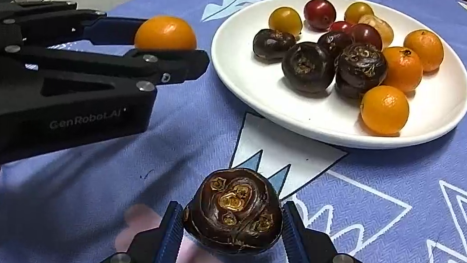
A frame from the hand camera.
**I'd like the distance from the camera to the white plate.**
Seen from the camera, the white plate lies at a depth of 19.3 cm.

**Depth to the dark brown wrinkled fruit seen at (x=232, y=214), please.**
The distance from the camera to the dark brown wrinkled fruit seen at (x=232, y=214) is 11.0 cm.

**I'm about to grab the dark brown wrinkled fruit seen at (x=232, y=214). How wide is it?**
For the dark brown wrinkled fruit seen at (x=232, y=214), the width is 4.2 cm.

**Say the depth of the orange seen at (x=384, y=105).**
The camera sees the orange seen at (x=384, y=105) at a depth of 17.1 cm.

